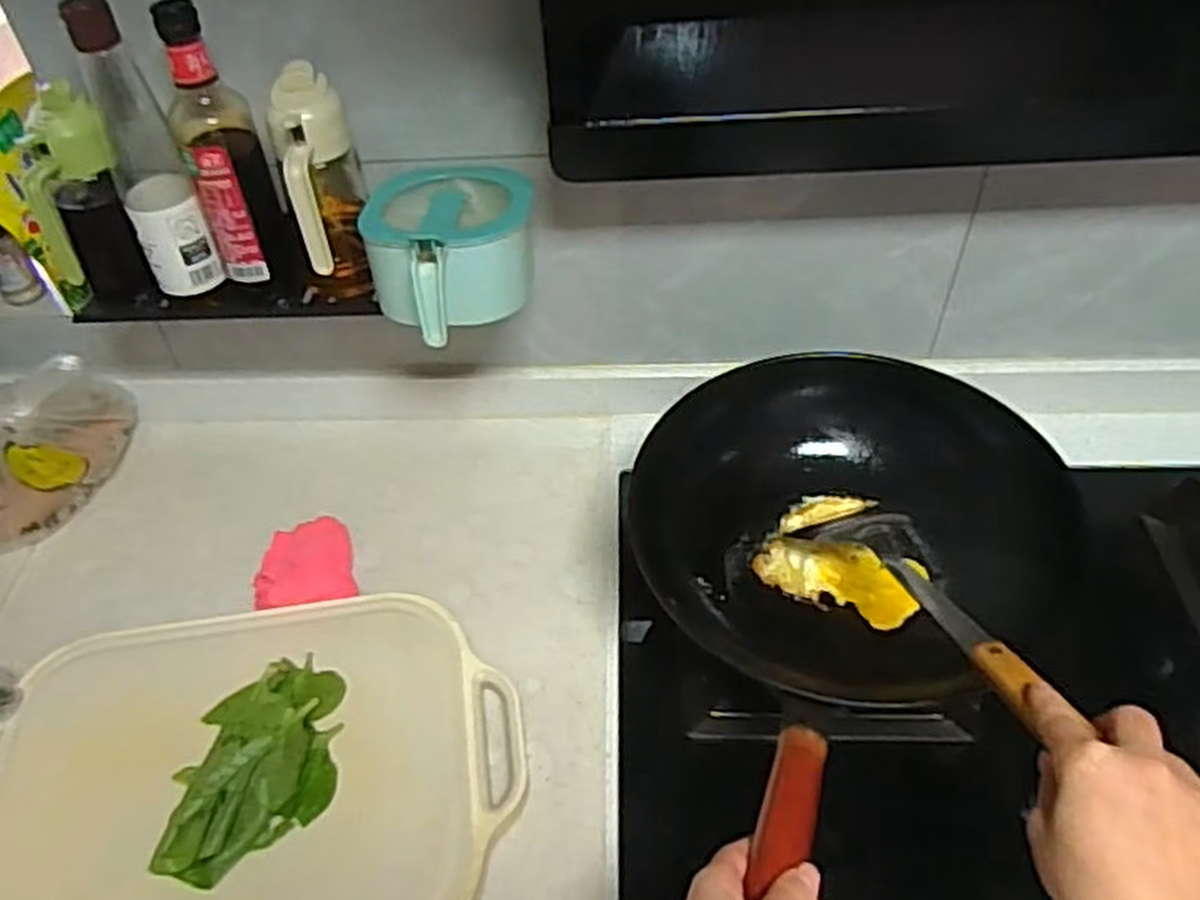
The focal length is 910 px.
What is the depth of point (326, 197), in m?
0.724
